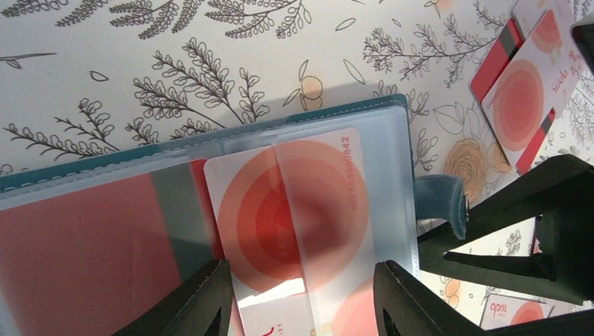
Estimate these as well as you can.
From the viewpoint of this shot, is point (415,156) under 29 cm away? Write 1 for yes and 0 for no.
1
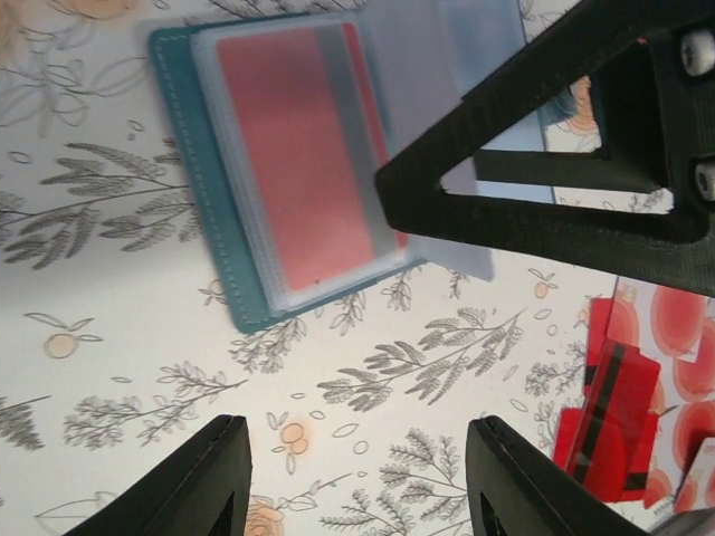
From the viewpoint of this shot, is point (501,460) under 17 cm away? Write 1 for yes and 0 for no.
1
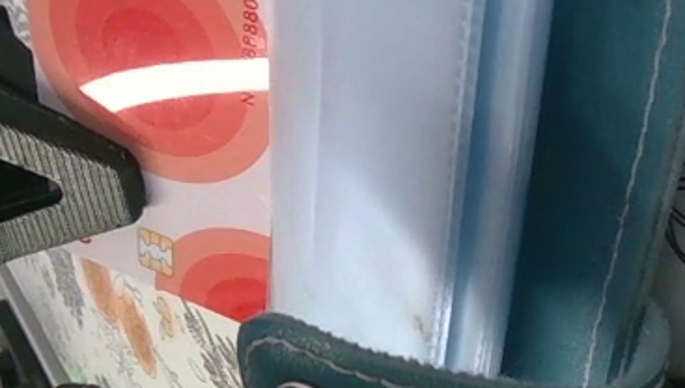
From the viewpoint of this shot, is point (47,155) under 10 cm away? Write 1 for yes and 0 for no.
0
